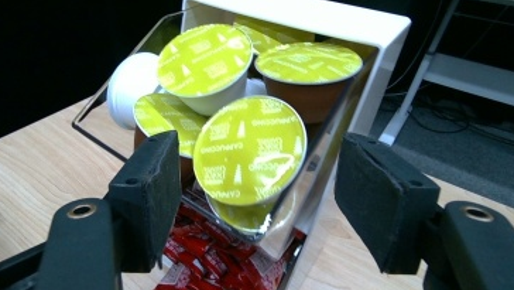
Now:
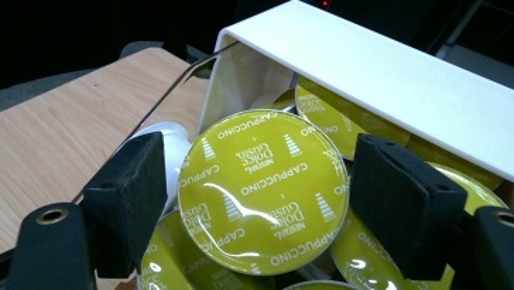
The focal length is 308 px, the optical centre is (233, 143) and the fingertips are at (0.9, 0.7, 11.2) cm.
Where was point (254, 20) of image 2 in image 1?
out of view
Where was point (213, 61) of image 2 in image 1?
[182, 15]
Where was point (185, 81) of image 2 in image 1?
[162, 27]
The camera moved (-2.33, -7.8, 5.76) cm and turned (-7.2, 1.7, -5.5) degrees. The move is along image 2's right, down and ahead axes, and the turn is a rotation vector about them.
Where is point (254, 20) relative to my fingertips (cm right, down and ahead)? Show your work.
Same point in image 1: out of view, so can't triangulate
Depth by eye: about 14.6 cm
Right of the camera = (x - centre x) * depth / focal length = (254 - 233) * 14.6 / 308 = 1.0 cm
Down from the camera = (y - centre y) * depth / focal length = (20 - 143) * 14.6 / 308 = -5.8 cm
From the fingertips = (right, down, depth) - fingertips = (1.0, -5.8, 14.6) - (0.9, 0.7, 11.2) = (0.1, -6.5, 3.4) cm
Would closing now pinch that exact spot? no
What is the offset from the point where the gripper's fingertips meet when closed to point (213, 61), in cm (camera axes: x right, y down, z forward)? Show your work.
Same point in image 1: (182, 15)
Lens distortion: small
Without the rotation = (182, 15) rotated by (7.2, -1.7, 5.5) degrees = (184, -39)
Shift in y = -39 - 61 = -100 px
Pixels from centre = -39 - 143 = -182 px
Depth = (focal length * move down - pixels from centre * move ahead) / shift = (308 * (-7.8) - (-182) * 5.76) / (-100) = (-2402.4 - (-1048.32)) / (-100) = -1354.08 / (-100) = 13.5 cm
Right of the camera = (x - centre x) * depth / focal length = (213 - 233) * 13.5 / 308 = -0.9 cm
Down from the camera = (y - centre y) * depth / focal length = (61 - 143) * 13.5 / 308 = -3.6 cm
From the fingertips = (right, down, depth) - fingertips = (-0.9, -3.6, 13.5) - (0.9, 0.7, 11.2) = (-1.8, -4.3, 2.3) cm
Would closing now pinch that exact spot? no
